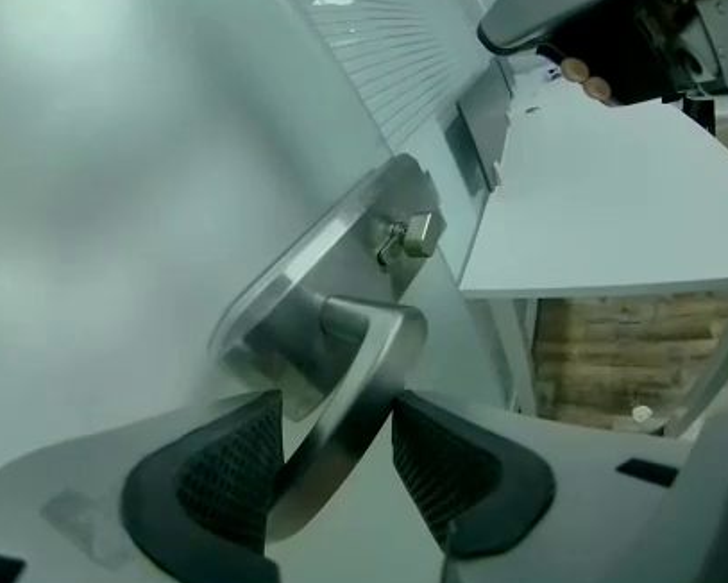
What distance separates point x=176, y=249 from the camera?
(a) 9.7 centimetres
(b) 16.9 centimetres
(b) 16.9 centimetres
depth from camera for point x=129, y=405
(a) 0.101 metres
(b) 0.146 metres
(b) 0.146 metres
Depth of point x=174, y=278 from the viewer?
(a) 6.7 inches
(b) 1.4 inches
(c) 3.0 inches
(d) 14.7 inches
(a) 6.7 inches
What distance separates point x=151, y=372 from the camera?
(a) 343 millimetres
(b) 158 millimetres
(b) 158 millimetres
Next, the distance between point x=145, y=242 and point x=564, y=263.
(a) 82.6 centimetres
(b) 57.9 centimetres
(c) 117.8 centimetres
(b) 57.9 centimetres
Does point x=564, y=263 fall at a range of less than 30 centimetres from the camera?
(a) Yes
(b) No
(b) No
